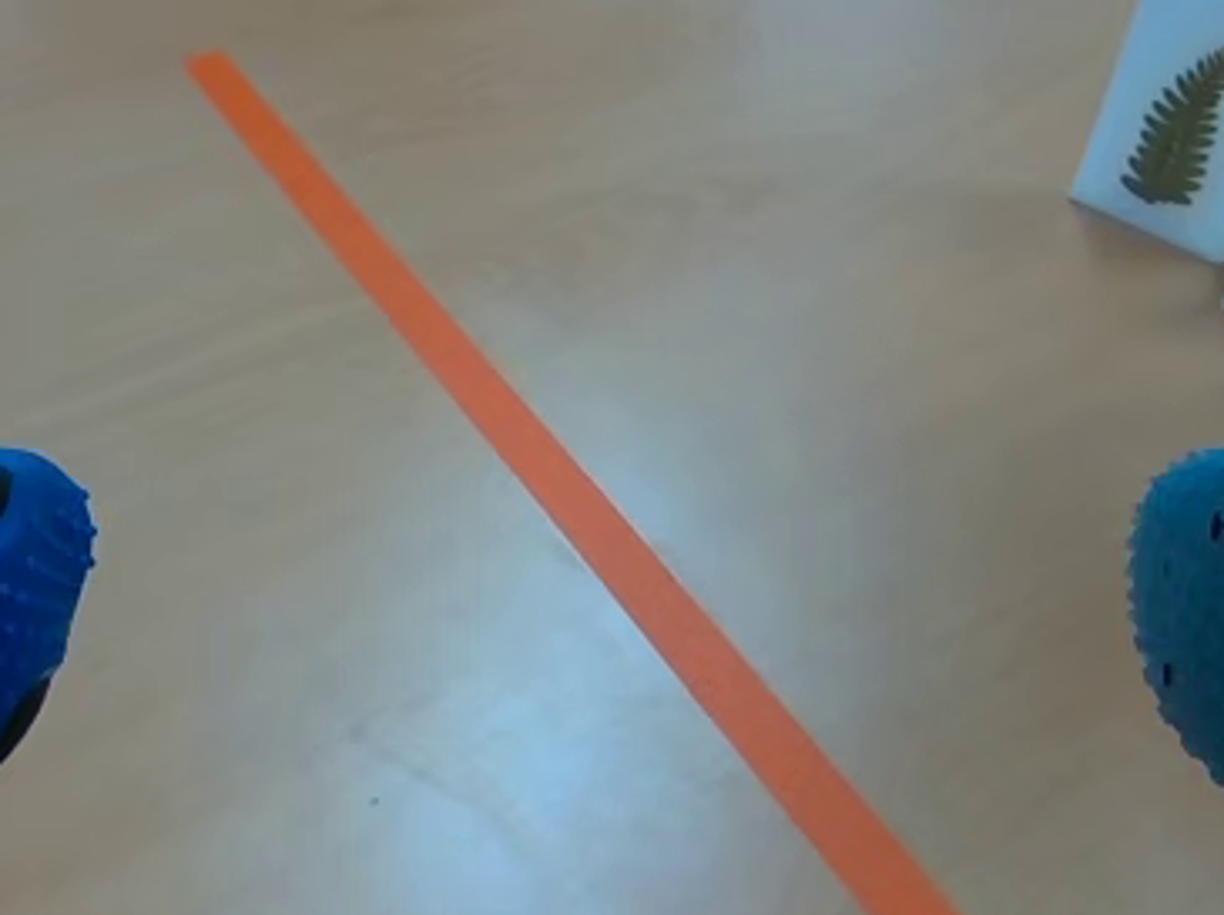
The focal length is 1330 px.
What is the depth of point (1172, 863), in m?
0.336
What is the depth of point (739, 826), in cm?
33.9
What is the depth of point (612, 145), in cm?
52.9
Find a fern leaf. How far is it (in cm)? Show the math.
Location: (1178, 135)
Edges: (1151, 203), (1213, 52)
Apparent span = sqrt((1213 - 1151)**2 + (203 - 52)**2) = 163 px
True span ~ 6.0 cm
Distance from the camera = focal length * true span / apparent span = 1330 * 6.0 / 163 = 49.0 cm
